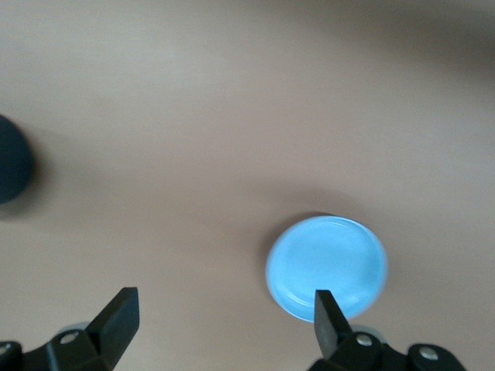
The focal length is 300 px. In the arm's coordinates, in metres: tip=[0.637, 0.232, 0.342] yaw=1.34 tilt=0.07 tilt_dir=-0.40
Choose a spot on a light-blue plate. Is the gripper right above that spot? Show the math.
Light-blue plate: pixel (326, 253)
Going straight down, the gripper lands at: (243, 184)
Gap right in the image ≈ 0.143 m
Gap up in the image ≈ -0.123 m
Image right, in the arm's axes = (cos(yaw), sin(yaw)) = (cos(1.34), sin(1.34)) = (0.229, 0.973)
Image up, in the arm's axes = (-sin(yaw), cos(yaw)) = (-0.973, 0.229)
Move = gap right · image right + gap up · image up = 0.143 · (0.229, 0.973) + (-0.123) · (-0.973, 0.229) = (0.152, 0.111) m
Goal = tip + move = (0.637, 0.232) + (0.152, 0.111) = (0.789, 0.343) m
Length of the move = √(0.152² + 0.111²) = 0.188 m
Lined up (within 0.02 m)? 0.188 ≥ 0.02, so no
